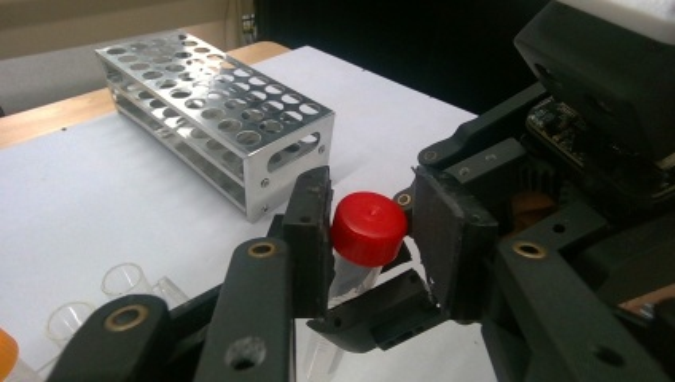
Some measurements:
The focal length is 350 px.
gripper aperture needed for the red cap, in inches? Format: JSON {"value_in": 0.8}
